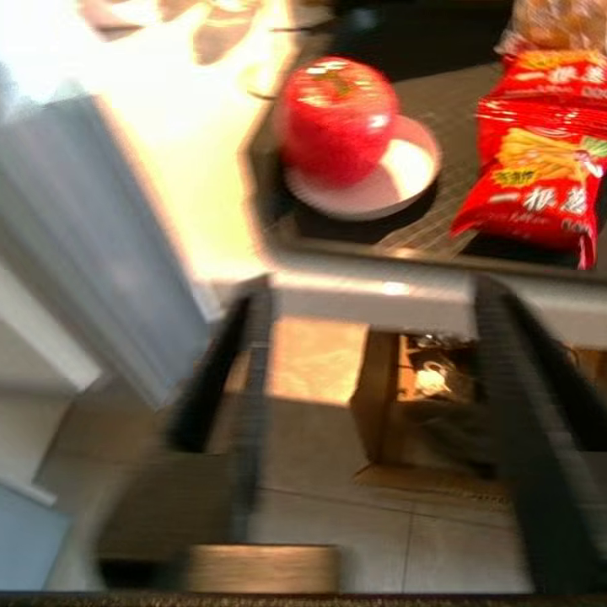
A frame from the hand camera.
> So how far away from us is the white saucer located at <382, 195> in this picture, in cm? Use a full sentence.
The white saucer located at <382, 195> lies at roughly 38.3 centimeters from the camera.
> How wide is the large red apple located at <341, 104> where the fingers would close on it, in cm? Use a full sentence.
Edge to edge, the large red apple located at <341, 104> spans 7.7 centimeters.
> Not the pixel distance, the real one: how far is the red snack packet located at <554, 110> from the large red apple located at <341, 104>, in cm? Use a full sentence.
The distance separating the red snack packet located at <554, 110> and the large red apple located at <341, 104> is roughly 13.9 centimeters.
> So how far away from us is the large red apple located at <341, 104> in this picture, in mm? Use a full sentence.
The distance from the camera to the large red apple located at <341, 104> is 357 millimeters.
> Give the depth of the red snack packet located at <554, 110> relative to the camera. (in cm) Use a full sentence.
The distance from the camera to the red snack packet located at <554, 110> is 35.6 centimeters.
